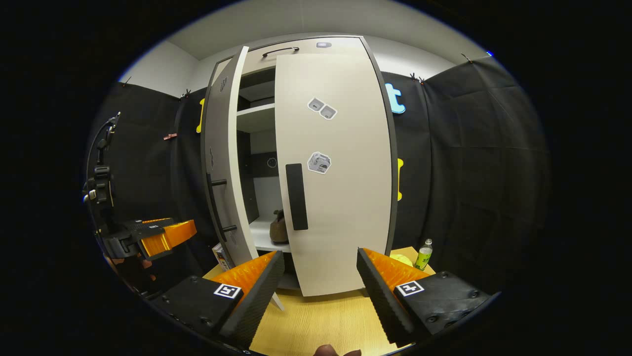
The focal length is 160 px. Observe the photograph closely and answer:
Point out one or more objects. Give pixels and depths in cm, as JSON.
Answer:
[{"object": "shoe", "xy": [278, 229], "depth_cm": 43.5}]

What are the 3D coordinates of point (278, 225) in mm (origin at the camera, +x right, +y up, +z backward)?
(-113, -145, -437)

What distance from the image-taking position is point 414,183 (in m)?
0.956

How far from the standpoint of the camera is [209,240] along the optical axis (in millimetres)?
866

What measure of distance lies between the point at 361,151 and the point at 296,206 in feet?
0.643

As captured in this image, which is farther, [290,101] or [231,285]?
[290,101]

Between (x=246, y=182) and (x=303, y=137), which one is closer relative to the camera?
(x=303, y=137)

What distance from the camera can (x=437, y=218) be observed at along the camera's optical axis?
2.852ft

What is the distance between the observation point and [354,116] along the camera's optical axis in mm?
320

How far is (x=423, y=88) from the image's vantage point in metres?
0.843

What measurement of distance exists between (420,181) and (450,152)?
0.329 metres

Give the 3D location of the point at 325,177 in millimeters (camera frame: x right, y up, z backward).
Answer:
(18, 10, -339)

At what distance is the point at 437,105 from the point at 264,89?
1124 mm

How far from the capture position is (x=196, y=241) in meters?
0.833

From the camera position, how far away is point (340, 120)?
1.051ft

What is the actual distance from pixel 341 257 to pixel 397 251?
0.632 metres

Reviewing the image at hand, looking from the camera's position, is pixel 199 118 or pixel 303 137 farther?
pixel 199 118

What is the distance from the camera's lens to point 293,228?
352 millimetres
